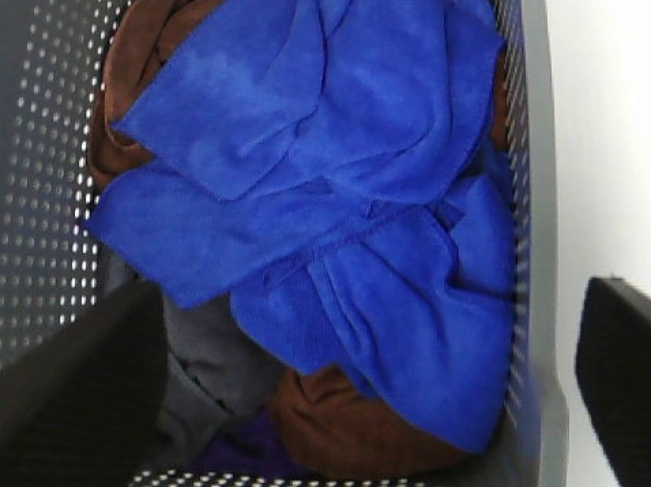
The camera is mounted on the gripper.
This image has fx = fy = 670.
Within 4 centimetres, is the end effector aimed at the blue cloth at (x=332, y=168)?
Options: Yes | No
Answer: No
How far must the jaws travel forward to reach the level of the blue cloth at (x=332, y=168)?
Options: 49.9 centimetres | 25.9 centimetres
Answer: 25.9 centimetres
